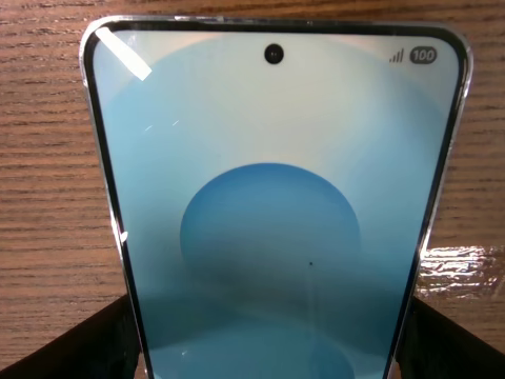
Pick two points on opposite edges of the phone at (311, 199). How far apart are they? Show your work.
Actual span ~ 7.0 cm
Opposite edges: (108, 196), (436, 201)
Span in the image = sqrt((436 - 108)**2 + (201 - 196)**2) = 328 px
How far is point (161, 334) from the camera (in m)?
0.086
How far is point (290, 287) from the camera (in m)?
0.081
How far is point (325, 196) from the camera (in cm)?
7.1
